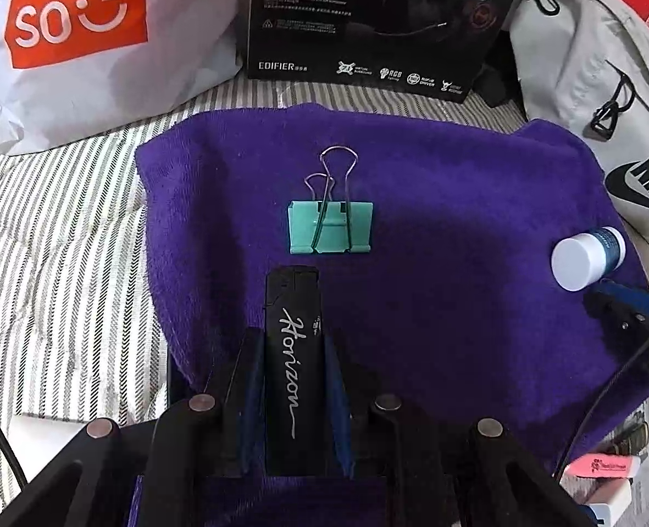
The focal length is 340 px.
How much distance lies between the point at 417,379 and the point at 36,98, point to point in millimetres? 269 millimetres
Is the separation between the point at 42,369 and the camera under 50 millimetres? Answer yes or no. no
How far apart, point to point, are the point at 432,476 and the point at 42,369 in millimetres? 175 millimetres
